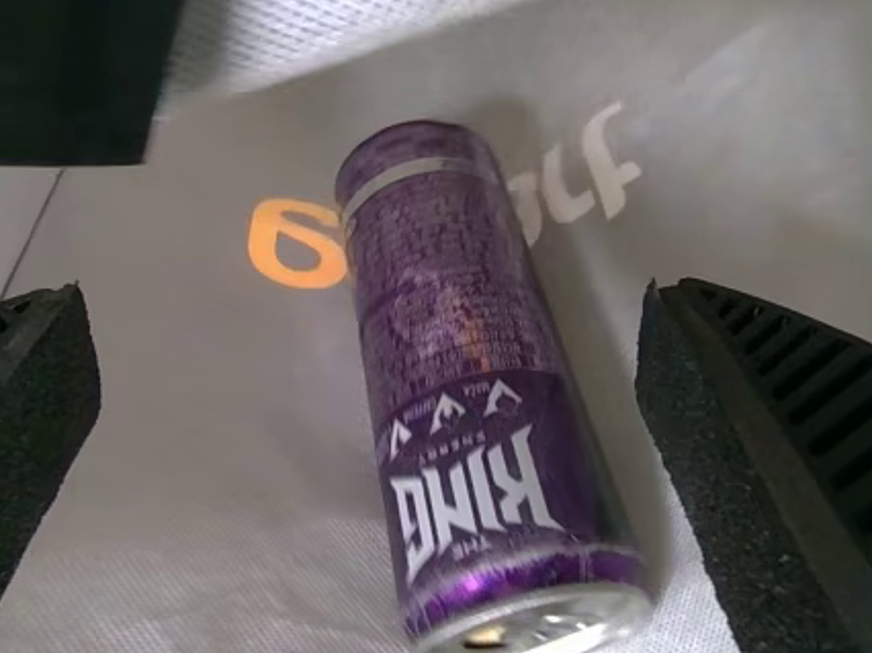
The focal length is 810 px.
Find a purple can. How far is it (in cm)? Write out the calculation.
Position in the image: (475, 379)
Endpoints: (370, 418), (573, 374)
Span in the image = √((573 − 370)² + (418 − 374)²) = 208 px
True span ≈ 5.0 cm
Depth = focal length × true span ÷ span in the image = 810 × 5.0 ÷ 208 = 19.5 cm
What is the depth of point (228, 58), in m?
0.086
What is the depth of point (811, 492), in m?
0.072
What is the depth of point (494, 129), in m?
0.275
